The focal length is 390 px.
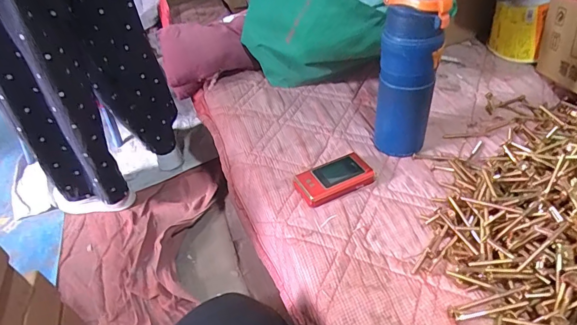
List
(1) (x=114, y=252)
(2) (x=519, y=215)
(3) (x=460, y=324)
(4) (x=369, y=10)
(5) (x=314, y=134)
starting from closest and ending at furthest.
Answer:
(3) (x=460, y=324) < (2) (x=519, y=215) < (4) (x=369, y=10) < (5) (x=314, y=134) < (1) (x=114, y=252)

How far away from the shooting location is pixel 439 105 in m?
0.67

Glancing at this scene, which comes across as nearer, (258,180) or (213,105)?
(258,180)

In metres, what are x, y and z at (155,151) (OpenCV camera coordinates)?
(-0.422, -0.036, 1.237)

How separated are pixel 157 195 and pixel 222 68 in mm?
596

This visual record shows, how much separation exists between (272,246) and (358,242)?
11.8 cm

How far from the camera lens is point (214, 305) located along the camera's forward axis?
392 mm

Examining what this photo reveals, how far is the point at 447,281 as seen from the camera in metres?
0.42

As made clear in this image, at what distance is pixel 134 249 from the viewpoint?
1.06 m

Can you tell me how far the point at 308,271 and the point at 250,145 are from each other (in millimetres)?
251

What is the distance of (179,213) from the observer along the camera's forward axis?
1138mm

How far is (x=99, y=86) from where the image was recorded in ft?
3.38

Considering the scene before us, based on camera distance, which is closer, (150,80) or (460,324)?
(460,324)

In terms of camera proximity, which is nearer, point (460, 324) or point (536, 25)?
point (460, 324)

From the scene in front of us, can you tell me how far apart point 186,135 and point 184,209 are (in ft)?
1.24

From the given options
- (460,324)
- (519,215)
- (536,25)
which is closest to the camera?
(460,324)

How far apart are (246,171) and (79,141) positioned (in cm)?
57.2

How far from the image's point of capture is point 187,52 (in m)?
0.86

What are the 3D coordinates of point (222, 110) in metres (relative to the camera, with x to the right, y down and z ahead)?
(-0.122, -0.096, 0.718)

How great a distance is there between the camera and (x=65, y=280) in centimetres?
98.6

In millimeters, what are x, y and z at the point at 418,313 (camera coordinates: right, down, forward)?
(131, 152, 393)

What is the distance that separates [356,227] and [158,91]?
2.779 ft

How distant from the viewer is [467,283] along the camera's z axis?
408 millimetres
